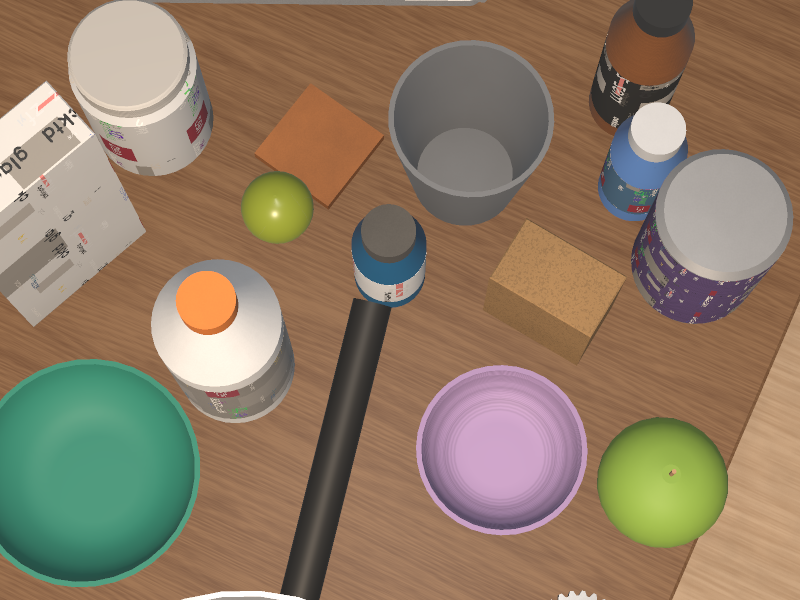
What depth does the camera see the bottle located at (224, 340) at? About 87.7 cm
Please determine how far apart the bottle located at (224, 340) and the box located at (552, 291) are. About 18.8 cm
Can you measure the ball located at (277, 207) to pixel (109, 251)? About 10.5 cm
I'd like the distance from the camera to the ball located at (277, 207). About 99.6 cm
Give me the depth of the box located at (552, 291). About 94.6 cm
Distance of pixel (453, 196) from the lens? About 93.8 cm
